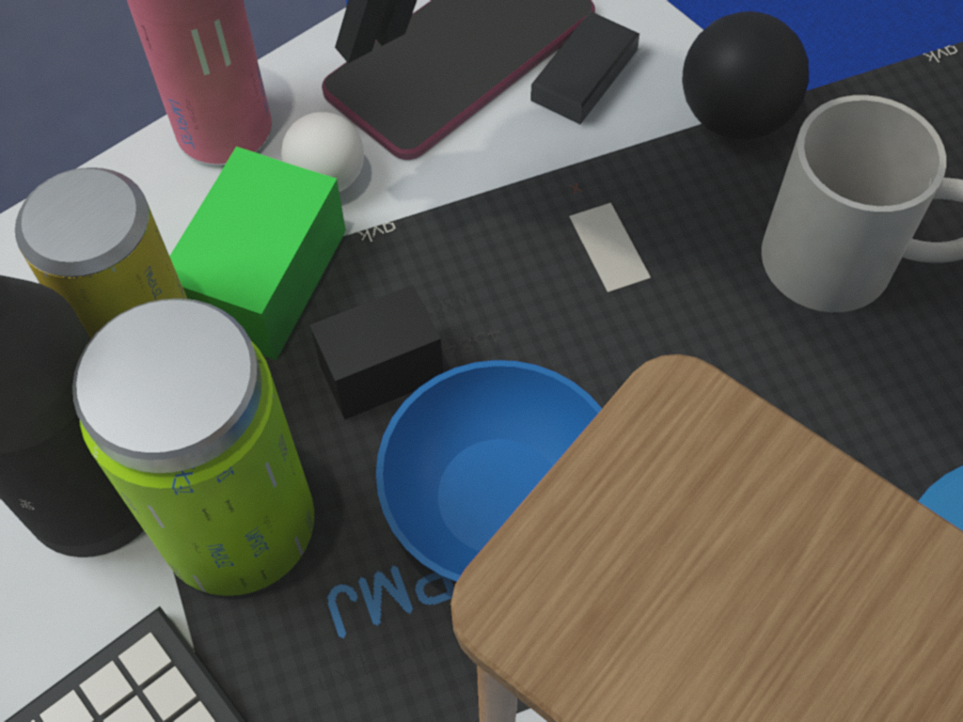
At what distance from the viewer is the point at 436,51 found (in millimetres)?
696

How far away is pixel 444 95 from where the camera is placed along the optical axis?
680 mm

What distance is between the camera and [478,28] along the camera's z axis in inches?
27.72

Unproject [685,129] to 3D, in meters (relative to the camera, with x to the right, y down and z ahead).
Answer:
(0.112, -0.127, 0.677)

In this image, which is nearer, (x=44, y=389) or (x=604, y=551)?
(x=604, y=551)

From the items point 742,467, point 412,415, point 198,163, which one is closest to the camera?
point 742,467

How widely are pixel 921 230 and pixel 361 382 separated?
304 mm

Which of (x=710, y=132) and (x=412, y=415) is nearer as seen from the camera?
(x=412, y=415)

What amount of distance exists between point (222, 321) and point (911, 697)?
28.5 centimetres

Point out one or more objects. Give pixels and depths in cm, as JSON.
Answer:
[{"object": "ball", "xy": [324, 147], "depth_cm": 62.4}, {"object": "bowl", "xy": [473, 455], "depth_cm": 57.9}]

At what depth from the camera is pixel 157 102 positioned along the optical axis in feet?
3.48

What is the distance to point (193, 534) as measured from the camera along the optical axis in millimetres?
480

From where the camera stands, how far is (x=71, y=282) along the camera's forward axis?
19.04 inches

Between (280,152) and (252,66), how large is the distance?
59mm

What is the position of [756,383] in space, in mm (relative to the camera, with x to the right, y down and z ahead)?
(134, 11, 601)

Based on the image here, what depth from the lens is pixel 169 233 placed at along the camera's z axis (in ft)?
2.12

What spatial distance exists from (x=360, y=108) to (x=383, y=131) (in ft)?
0.07

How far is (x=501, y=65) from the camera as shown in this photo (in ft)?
2.27
